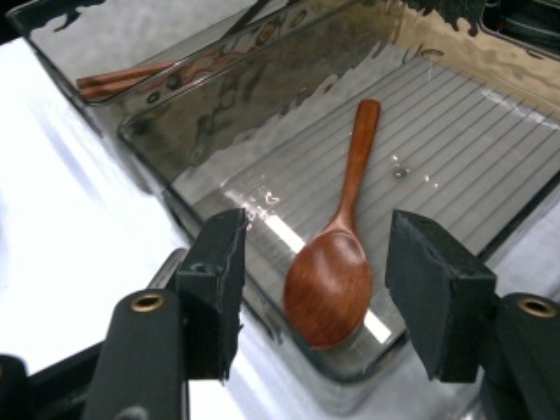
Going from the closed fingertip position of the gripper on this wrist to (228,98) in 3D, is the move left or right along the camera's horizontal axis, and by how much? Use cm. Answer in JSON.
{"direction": "left", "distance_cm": 3.8}

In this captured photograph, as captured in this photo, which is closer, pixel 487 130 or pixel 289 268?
pixel 289 268

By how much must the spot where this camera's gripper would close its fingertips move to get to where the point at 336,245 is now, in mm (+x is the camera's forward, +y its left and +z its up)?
(86, -21, -12)

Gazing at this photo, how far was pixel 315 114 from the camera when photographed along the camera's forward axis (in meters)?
0.28

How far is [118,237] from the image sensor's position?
0.24 m

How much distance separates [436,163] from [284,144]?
0.333 feet

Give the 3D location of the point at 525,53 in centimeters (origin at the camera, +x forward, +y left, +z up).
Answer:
(26.0, -16.9, 10.8)

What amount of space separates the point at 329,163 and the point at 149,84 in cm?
12.0

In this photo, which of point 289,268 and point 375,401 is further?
point 289,268

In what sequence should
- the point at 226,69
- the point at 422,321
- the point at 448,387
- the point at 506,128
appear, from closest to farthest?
the point at 422,321, the point at 448,387, the point at 226,69, the point at 506,128

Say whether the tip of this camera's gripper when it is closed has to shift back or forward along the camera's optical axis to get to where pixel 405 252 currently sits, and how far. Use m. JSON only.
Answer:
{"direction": "back", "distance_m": 0.020}

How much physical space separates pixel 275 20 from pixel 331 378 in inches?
8.08

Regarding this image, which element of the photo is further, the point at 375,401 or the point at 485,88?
the point at 485,88

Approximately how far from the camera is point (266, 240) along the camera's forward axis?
0.729 feet

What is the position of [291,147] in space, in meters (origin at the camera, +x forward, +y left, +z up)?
(0.264, -0.008, 0.043)

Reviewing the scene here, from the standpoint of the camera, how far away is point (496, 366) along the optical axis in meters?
0.07

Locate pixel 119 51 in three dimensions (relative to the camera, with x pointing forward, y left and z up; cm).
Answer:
(33.2, 14.0, 13.9)

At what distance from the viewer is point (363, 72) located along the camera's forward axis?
280 mm

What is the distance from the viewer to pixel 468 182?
0.23 meters

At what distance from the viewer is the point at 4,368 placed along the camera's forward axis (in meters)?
0.06

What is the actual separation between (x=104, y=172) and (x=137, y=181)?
0.04 metres

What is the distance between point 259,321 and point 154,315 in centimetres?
10.5

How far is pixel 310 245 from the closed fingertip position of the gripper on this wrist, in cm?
9.2

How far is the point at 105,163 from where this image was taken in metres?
0.28

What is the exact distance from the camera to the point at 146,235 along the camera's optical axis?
0.23 metres

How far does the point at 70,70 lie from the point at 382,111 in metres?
0.26

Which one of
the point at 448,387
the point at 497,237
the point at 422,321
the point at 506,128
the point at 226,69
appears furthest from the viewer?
the point at 506,128
